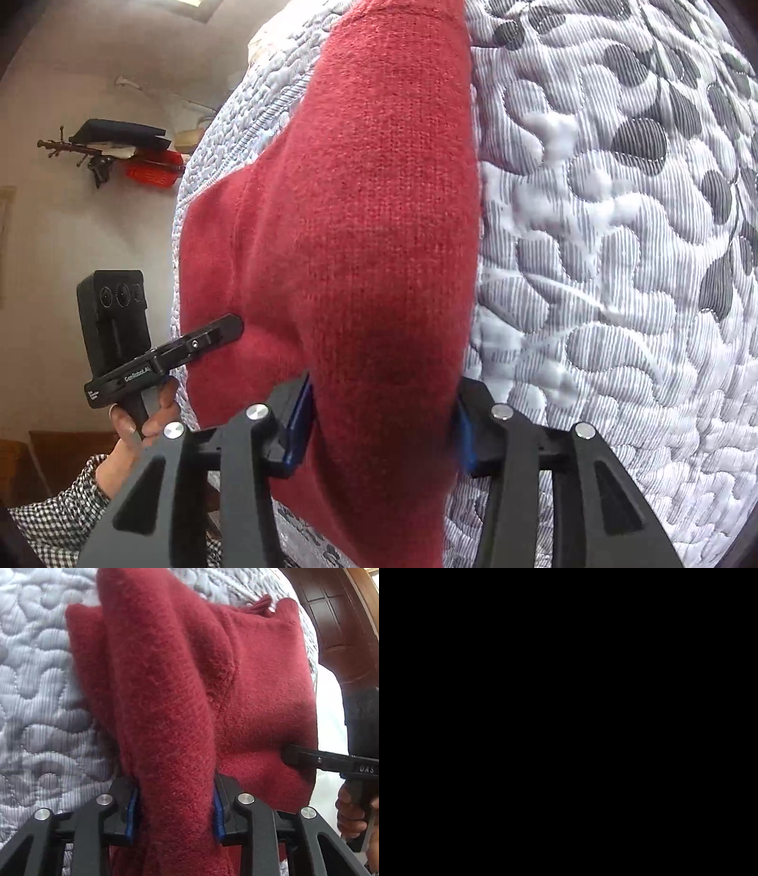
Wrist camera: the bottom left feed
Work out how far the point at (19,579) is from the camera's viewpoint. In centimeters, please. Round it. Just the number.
8
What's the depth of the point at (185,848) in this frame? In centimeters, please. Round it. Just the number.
8
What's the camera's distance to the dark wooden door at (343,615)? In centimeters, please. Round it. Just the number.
92
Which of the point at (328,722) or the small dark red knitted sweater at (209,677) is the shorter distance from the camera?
small dark red knitted sweater at (209,677)
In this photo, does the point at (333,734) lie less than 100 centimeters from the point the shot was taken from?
yes
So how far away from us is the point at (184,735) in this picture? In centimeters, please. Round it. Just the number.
8
